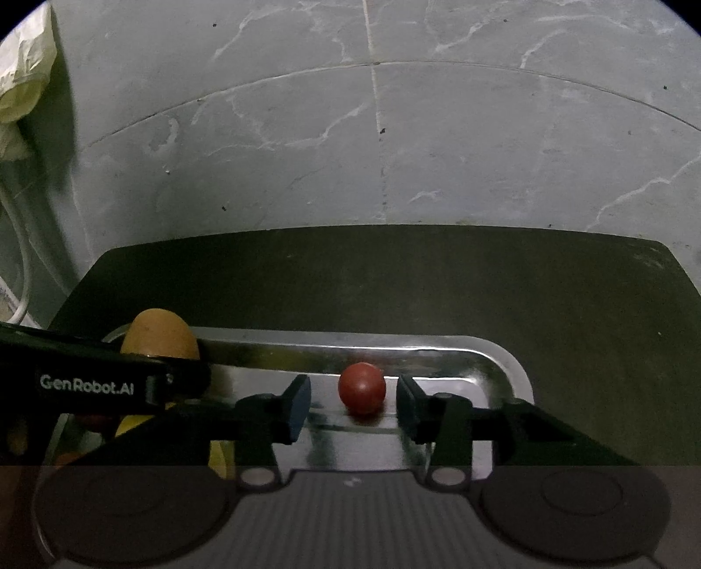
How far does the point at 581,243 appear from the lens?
0.850ft

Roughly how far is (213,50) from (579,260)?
1.129 ft

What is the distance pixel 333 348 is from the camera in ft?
0.607

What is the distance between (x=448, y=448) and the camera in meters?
0.065

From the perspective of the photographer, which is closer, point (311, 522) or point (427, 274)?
point (311, 522)

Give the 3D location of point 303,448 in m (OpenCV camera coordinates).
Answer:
(-0.028, 0.078, 0.154)

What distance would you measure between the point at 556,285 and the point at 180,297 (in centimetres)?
31.7

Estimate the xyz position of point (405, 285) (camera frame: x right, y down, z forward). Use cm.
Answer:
(3.6, -1.0, 23.9)

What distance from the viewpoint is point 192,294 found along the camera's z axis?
0.837ft

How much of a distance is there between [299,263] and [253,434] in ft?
0.685

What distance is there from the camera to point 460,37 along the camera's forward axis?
14.2 centimetres

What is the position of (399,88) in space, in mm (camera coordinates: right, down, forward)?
(27, -134, 173)

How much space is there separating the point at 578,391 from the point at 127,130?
394mm

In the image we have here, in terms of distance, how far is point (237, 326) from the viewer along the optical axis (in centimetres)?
22.2

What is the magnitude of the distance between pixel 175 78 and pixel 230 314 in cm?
19.3

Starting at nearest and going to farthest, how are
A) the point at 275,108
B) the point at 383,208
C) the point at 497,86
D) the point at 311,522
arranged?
the point at 311,522, the point at 497,86, the point at 275,108, the point at 383,208

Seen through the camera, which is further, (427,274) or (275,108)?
(427,274)

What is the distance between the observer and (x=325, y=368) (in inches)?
7.45

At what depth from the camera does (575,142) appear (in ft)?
0.562

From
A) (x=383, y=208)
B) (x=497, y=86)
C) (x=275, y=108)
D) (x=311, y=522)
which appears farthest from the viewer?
(x=383, y=208)

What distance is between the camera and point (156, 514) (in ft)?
0.120

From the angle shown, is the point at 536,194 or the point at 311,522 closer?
the point at 311,522

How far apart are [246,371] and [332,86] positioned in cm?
19.2
